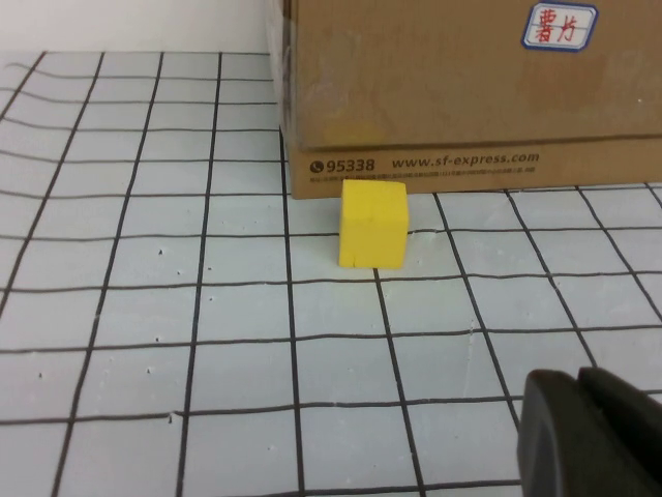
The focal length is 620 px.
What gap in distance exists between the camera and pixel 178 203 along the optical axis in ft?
1.293

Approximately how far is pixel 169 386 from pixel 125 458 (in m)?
0.038

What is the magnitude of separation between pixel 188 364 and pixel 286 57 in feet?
0.558

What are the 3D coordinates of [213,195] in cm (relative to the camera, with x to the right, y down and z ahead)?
(-7.3, -4.0, 40.2)

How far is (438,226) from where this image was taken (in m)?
0.384

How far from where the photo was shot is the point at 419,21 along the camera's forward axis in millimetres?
318

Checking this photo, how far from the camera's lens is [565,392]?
0.326 ft

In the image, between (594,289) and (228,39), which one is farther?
(228,39)

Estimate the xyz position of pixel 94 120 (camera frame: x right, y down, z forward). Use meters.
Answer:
(-0.172, -0.101, 0.464)

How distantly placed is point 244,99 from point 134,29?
0.124 m

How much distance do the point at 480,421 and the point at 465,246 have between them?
0.393 ft

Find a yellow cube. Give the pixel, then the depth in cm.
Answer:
(372, 222), 33.4 cm

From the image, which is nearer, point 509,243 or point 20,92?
point 509,243

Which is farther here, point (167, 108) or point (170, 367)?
point (167, 108)

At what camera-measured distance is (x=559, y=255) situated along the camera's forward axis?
36.6cm

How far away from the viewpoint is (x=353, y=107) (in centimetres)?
35.2

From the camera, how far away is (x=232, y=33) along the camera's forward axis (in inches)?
21.37

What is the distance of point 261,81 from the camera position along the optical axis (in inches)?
20.42
